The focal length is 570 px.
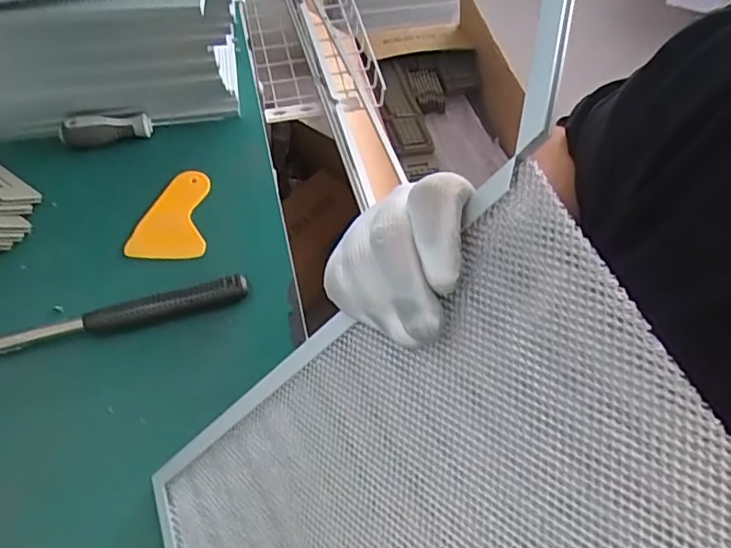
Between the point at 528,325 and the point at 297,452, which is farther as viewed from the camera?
the point at 297,452

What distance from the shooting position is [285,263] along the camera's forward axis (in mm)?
509

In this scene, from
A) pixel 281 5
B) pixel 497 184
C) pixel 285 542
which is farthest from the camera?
pixel 281 5

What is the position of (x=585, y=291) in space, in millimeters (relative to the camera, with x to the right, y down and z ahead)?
(87, 7, 226)

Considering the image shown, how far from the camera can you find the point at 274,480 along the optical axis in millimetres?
340

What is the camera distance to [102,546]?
1.307 feet

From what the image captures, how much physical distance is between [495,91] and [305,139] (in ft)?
1.316

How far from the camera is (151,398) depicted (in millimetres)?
451

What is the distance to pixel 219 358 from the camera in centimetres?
47.1

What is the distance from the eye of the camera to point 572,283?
0.753 feet

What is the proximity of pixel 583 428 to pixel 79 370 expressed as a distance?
0.395m

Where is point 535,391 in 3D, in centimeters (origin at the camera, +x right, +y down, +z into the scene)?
(7.1, 4.8, 23.7)

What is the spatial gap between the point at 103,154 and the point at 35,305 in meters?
0.170

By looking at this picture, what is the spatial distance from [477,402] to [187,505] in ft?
0.779

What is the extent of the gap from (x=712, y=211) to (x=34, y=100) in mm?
569

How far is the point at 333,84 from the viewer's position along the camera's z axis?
915 millimetres

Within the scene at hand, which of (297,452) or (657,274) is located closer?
(657,274)

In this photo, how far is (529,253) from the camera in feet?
0.795

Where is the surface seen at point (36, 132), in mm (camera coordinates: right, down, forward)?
(-335, -143, 581)

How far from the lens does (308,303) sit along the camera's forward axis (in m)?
1.231

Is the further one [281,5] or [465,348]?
[281,5]

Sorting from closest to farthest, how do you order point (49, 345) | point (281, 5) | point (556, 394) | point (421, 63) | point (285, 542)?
1. point (556, 394)
2. point (285, 542)
3. point (49, 345)
4. point (281, 5)
5. point (421, 63)

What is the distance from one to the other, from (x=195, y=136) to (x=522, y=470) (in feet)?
1.595
